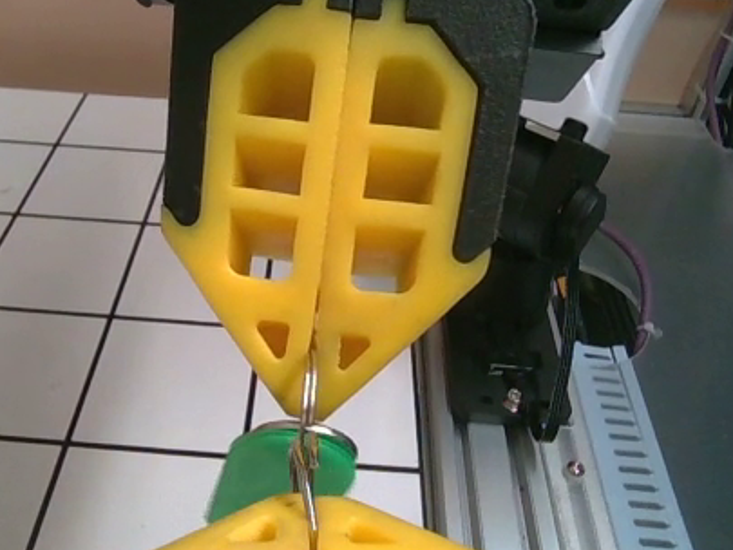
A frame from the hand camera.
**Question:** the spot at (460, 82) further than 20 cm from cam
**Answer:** No.

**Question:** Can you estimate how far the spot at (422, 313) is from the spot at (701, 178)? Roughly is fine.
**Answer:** 62 cm.

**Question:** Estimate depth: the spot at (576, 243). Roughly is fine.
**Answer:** 40 cm.

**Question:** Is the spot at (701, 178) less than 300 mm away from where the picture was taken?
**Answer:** No.

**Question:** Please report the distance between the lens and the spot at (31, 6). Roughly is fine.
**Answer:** 68 cm.

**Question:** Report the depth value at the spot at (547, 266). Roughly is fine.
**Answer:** 43 cm.

